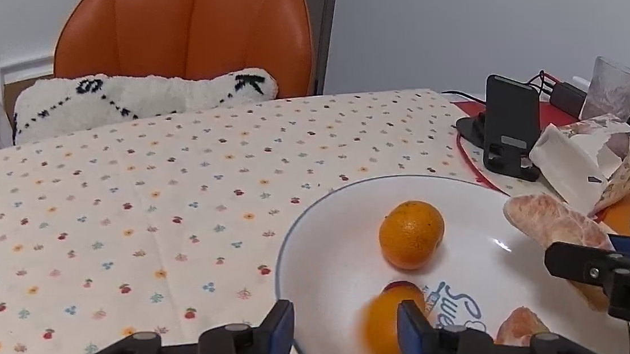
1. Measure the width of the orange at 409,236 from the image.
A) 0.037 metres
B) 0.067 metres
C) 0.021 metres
A) 0.037 metres
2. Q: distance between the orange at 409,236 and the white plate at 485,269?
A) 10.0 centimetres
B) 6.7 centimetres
B) 6.7 centimetres
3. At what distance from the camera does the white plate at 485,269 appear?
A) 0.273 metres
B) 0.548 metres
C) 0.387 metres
A) 0.273 metres
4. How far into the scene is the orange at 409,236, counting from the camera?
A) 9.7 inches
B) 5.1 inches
A) 9.7 inches
